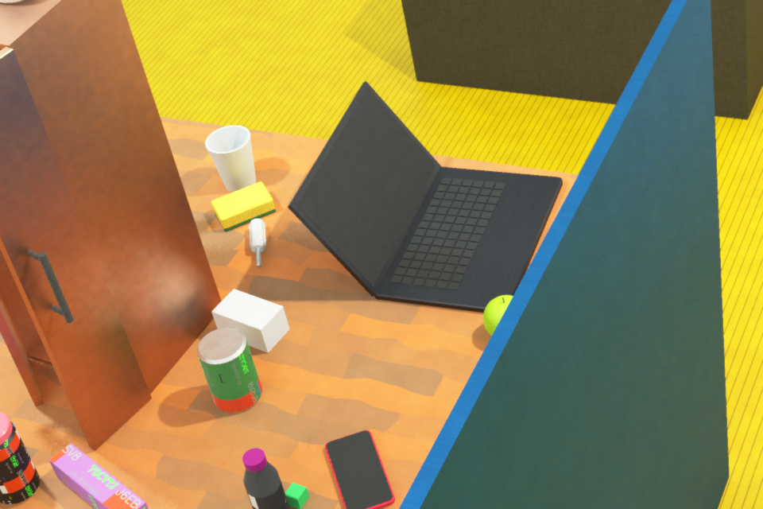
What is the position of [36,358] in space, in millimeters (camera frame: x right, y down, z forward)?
(-547, 164, 2381)

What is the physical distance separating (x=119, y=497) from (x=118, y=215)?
0.394 meters

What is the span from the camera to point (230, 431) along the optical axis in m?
2.192

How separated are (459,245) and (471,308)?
0.477ft

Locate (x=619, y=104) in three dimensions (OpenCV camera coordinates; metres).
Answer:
(0.303, -0.191, 1.915)

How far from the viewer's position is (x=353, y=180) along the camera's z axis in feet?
7.845

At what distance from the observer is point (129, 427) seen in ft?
7.334

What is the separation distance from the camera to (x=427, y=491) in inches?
58.69

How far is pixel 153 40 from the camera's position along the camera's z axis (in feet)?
14.613

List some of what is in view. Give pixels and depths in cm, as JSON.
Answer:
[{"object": "box", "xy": [252, 319], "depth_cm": 229.2}, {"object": "bottle", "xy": [263, 482], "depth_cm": 196.6}]

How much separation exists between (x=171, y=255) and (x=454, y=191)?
513 millimetres

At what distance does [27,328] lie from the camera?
2374 millimetres

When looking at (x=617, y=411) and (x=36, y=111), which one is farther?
(x=617, y=411)

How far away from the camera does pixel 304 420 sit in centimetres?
218.3

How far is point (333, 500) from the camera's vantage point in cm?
205.8

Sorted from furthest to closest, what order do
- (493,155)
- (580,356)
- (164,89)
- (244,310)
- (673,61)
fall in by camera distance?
(164,89) > (493,155) > (244,310) > (673,61) > (580,356)

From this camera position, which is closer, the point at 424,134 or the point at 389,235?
the point at 389,235

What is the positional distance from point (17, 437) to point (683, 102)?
3.454 ft
